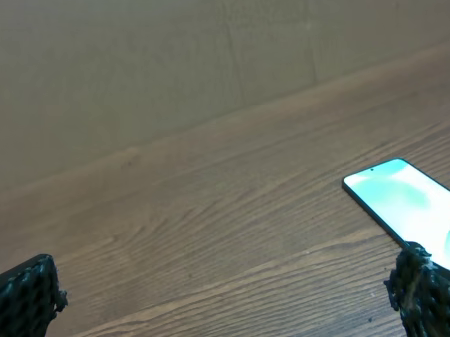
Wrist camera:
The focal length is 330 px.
depth reading for the phone ... 29 cm
lateral gap to the phone ... 19 cm to the right
